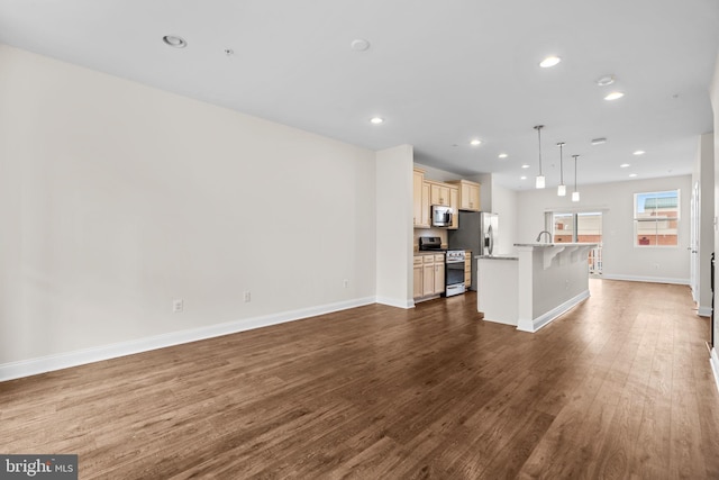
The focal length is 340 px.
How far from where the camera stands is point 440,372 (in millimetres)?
2977

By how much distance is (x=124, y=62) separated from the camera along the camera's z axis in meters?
3.09

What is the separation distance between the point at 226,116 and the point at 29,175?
200 cm

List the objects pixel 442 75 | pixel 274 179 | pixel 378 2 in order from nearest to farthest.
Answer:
pixel 378 2 → pixel 442 75 → pixel 274 179

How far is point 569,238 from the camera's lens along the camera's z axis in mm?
10531

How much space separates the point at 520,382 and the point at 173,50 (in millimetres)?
4047

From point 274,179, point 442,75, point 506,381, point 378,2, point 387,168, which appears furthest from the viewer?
point 387,168

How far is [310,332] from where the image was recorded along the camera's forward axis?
168 inches

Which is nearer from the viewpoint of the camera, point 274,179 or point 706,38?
point 706,38

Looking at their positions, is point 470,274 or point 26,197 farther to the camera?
point 470,274

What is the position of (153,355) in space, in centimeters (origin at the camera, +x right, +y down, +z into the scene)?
(-208, 117, 340)

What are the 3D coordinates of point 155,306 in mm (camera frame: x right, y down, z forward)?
(-2186, 711, 3611)

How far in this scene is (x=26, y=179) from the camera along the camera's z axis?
292cm

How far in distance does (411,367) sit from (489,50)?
2845mm

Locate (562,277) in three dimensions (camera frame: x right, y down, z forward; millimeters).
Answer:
(3261, 596, 5418)

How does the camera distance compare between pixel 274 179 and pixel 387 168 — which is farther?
pixel 387 168

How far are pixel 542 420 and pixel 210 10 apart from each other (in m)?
3.58

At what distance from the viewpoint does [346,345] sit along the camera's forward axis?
3.73 metres

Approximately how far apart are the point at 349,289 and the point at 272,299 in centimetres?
146

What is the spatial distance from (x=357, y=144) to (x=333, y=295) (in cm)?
255

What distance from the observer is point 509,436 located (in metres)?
2.02

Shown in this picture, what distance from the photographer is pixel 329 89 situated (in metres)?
3.62

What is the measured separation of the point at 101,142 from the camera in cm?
329
